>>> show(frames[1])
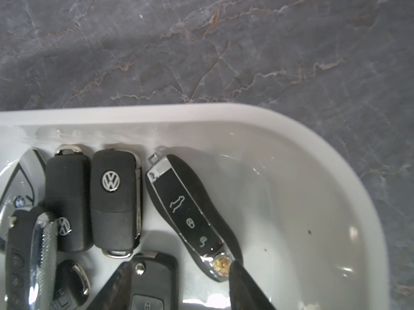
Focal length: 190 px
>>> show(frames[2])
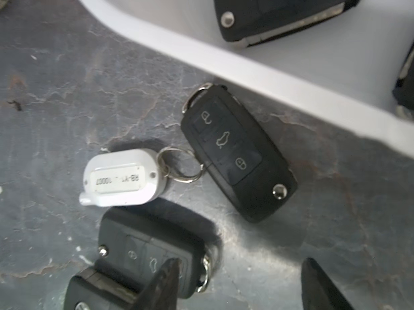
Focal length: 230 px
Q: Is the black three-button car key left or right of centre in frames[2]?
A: right
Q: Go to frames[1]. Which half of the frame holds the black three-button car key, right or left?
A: left
